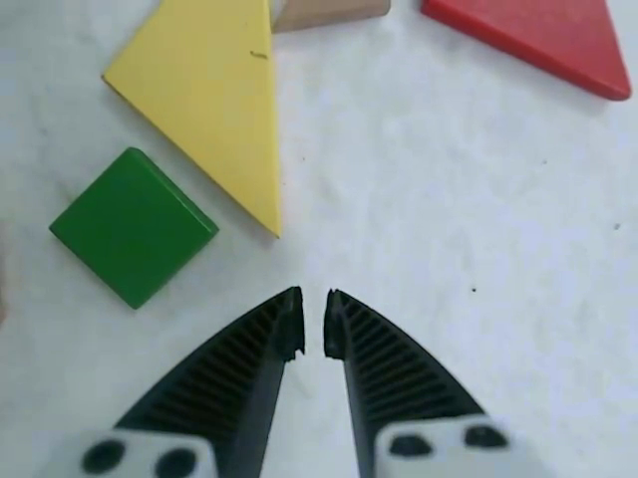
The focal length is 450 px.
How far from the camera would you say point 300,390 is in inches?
5.81

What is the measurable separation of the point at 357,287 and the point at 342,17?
7.8 cm

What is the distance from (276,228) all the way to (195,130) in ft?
0.118

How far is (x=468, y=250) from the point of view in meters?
0.141

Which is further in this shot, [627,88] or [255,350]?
[627,88]

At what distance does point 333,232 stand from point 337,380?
0.160ft

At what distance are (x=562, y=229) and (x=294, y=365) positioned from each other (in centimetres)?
9.4

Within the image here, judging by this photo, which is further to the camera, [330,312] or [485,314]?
[485,314]

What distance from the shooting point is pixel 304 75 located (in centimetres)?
13.2

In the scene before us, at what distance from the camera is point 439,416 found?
0.267 ft

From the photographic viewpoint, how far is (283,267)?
14.1 centimetres

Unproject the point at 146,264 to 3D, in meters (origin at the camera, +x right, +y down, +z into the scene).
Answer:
(-0.050, 0.010, 0.134)

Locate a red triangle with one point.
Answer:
(528,35)

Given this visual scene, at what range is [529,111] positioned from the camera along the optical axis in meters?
0.135

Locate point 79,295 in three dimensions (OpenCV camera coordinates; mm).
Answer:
(-73, 20, 142)

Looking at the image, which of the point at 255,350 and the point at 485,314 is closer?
the point at 255,350

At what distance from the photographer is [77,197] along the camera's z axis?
0.138m

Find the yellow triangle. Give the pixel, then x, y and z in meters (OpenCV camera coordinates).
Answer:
(214, 95), at (-0.028, -0.039, 0.128)

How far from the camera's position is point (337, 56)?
132 mm

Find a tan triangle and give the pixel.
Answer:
(324,12)
